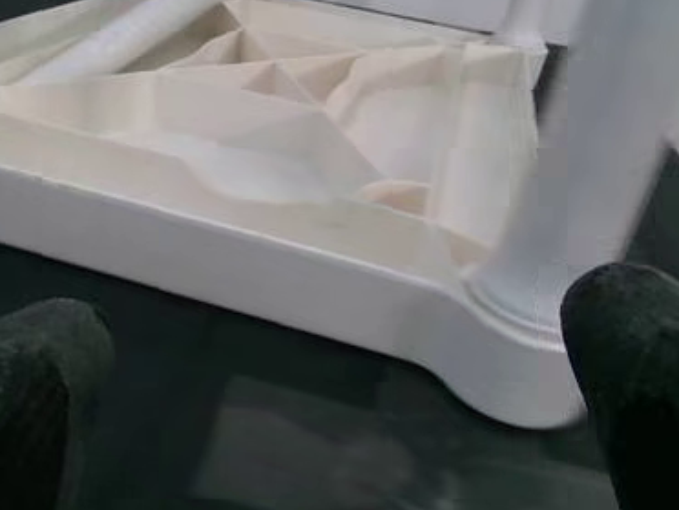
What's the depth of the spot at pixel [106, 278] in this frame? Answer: 27.3 cm
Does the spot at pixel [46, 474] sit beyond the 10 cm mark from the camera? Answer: no
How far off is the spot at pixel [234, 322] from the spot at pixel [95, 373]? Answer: 17.6 cm
